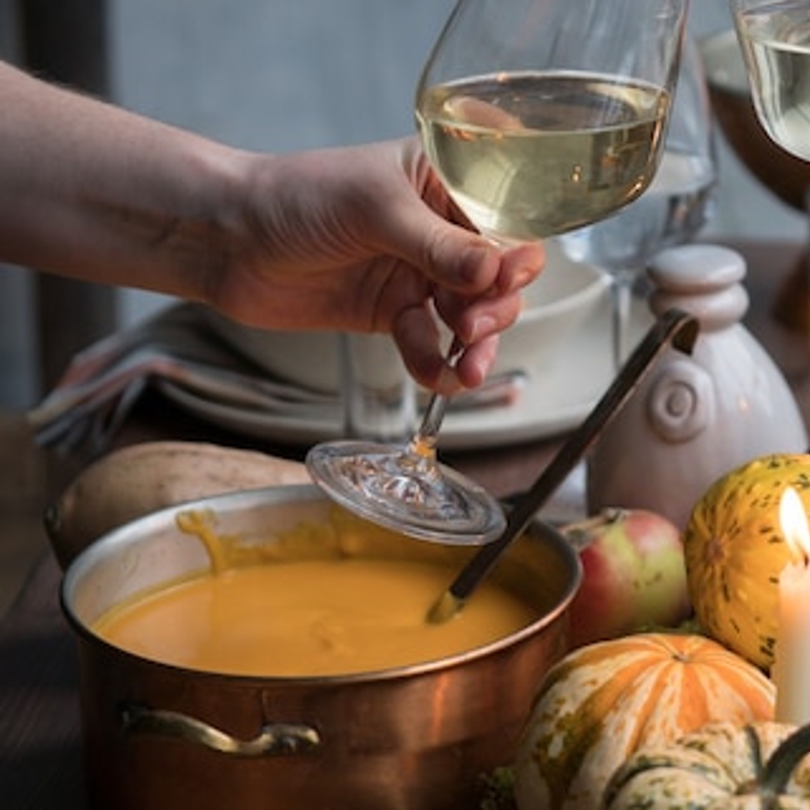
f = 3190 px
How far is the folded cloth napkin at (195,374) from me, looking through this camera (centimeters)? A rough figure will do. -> Along the camera's viewing axis, the folded cloth napkin at (195,374) is 160 centimeters out.
